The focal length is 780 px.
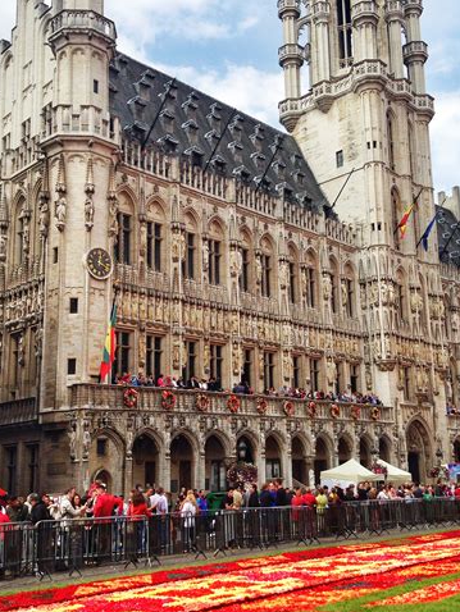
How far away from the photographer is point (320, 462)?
47.7 metres

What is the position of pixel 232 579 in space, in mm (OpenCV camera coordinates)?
(55, 5627, 16068)

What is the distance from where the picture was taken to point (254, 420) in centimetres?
4125

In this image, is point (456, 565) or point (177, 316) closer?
point (456, 565)

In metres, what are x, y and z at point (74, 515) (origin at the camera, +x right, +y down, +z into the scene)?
(-4.23, 5.72, 21.44)

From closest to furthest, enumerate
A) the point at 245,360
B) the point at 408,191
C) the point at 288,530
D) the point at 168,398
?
1. the point at 288,530
2. the point at 168,398
3. the point at 245,360
4. the point at 408,191

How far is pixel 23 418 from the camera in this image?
36.6 m

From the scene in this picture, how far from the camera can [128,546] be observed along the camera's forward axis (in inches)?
799

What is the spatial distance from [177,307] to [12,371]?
8.91 m

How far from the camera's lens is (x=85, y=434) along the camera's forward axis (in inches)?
1310

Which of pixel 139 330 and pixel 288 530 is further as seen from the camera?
pixel 139 330

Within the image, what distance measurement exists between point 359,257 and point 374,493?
2490cm

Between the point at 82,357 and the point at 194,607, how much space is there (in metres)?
23.5

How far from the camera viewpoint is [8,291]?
40582mm

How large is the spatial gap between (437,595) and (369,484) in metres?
22.9

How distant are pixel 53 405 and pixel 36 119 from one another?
16.3 meters

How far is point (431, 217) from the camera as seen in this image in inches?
2408

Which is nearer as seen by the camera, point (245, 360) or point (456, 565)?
point (456, 565)

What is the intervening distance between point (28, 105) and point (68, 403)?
1834 centimetres

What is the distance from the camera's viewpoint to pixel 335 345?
51.1 metres

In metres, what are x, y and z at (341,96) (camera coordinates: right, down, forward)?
(8.57, -16.11, 59.51)

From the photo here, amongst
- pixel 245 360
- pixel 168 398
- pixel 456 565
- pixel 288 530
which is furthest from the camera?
pixel 245 360

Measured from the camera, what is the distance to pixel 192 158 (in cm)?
4649
